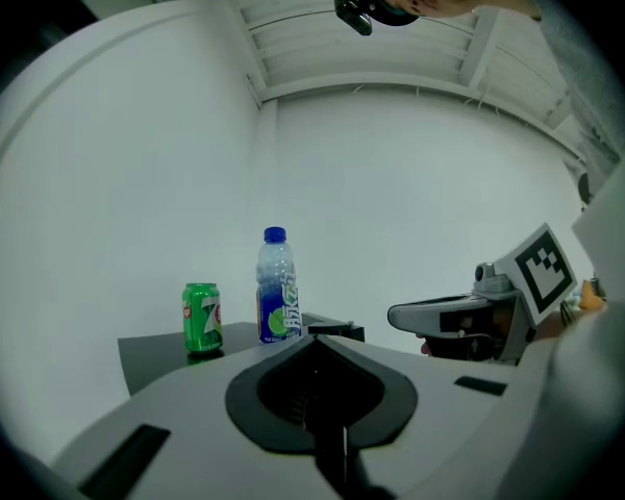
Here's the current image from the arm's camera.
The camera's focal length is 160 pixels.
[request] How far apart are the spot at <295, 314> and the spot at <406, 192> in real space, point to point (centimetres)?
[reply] 89.4 cm
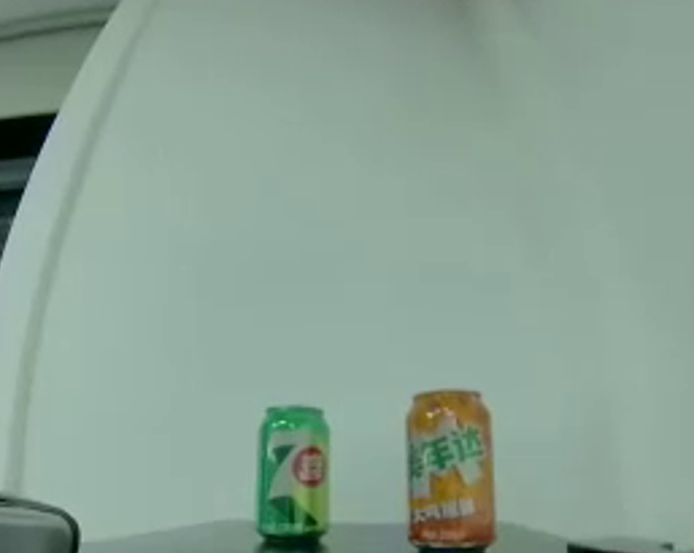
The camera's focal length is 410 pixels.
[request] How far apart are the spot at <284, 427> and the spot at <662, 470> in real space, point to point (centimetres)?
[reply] 53.1 cm
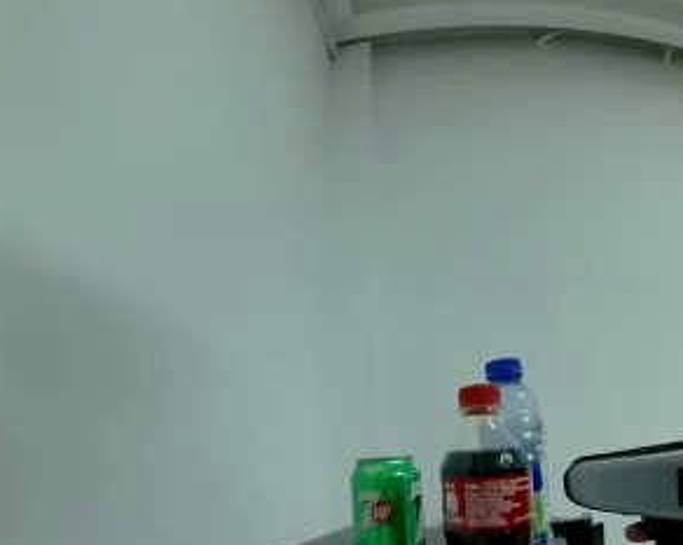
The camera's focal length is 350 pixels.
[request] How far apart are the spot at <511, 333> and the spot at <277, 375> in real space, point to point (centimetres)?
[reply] 57.8 cm
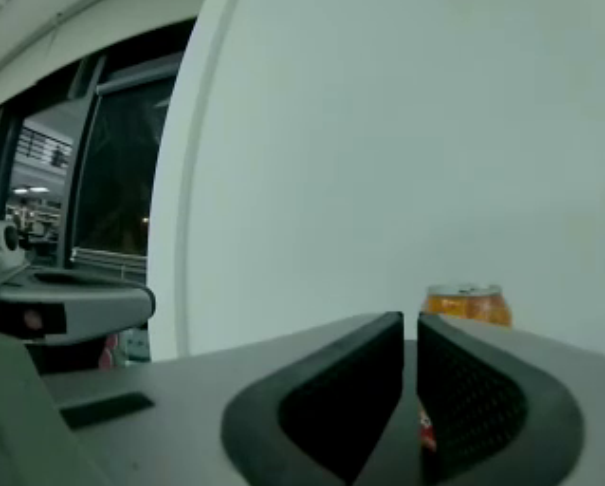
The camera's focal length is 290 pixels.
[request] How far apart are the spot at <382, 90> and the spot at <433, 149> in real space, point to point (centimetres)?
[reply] 17.0 cm
